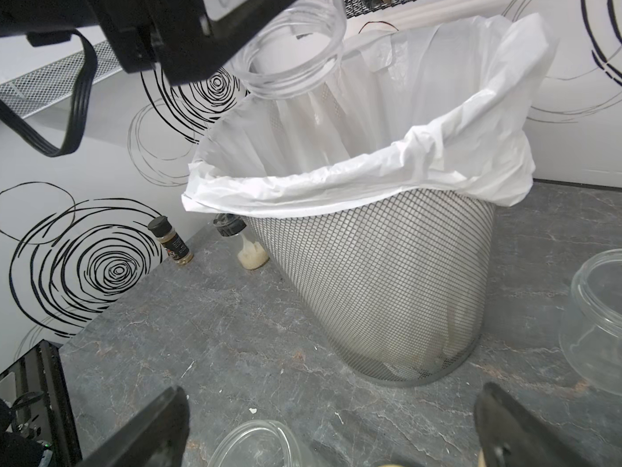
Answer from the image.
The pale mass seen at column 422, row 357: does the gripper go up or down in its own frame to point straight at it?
The gripper should go down.
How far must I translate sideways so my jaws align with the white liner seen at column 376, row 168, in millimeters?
Approximately 20 millimeters right.
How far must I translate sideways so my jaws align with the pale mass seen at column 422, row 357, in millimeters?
Approximately 90 millimeters right.
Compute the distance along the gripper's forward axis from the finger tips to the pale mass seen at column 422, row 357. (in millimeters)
154 millimeters in the pointing direction.
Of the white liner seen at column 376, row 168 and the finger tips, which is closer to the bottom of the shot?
The finger tips are closer to the bottom edge than the white liner seen at column 376, row 168.
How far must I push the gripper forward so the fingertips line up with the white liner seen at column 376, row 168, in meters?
About 0.079 meters along the axis.
